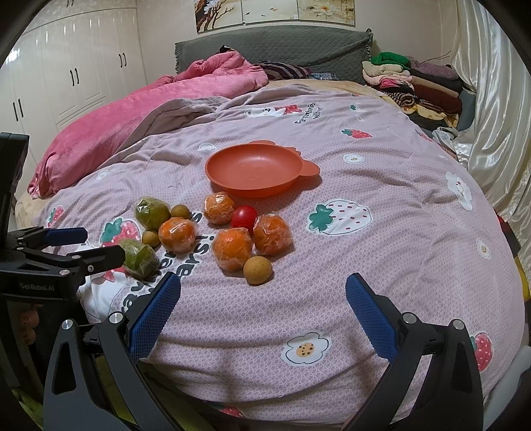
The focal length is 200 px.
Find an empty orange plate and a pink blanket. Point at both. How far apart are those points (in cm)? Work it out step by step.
Empty orange plate: pixel (256, 169), depth ~ 30.1 cm
Pink blanket: pixel (111, 122), depth ~ 39.0 cm
Offset across the image ~ 44.1 cm
Depth offset = 39.0 - 30.1 = 8.9 cm
Distance = sqrt(offset across the image**2 + depth offset**2) = sqrt(44.1**2 + 8.9**2) = 45.0 cm
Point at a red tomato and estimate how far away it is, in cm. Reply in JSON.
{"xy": [244, 216], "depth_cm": 21.5}
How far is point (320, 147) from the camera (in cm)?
33.5
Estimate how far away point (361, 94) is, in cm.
83.8
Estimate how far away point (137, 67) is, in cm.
178.4
